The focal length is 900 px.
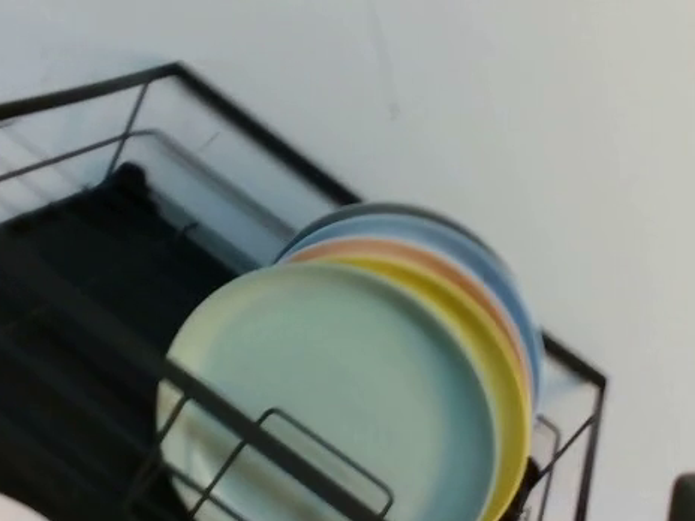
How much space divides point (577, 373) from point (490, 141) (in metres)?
0.186

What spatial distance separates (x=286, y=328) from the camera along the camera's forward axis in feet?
1.552

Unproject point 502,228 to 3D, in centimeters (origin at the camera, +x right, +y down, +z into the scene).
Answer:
(11.3, -2.3, 65.7)

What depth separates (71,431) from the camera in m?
0.514

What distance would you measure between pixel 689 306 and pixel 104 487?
0.405 metres

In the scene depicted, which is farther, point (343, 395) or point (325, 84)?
point (325, 84)

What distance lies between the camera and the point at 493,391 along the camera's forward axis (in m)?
0.467

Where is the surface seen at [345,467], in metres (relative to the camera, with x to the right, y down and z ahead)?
(-0.001, 0.110, 0.475)

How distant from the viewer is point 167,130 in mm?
708

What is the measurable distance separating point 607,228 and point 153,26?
0.364m

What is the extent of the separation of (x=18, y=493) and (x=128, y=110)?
0.326 m

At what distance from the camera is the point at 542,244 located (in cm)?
65.1

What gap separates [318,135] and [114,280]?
0.182 metres

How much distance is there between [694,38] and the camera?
566mm

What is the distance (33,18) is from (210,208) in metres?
0.199

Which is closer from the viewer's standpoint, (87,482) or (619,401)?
(87,482)

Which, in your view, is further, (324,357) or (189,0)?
(189,0)

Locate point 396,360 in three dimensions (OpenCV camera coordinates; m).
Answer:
(0.025, 0.052, 0.466)

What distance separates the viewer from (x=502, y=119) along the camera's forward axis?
0.627 metres

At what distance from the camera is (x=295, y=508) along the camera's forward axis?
1.579ft

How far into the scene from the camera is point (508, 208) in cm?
65.0
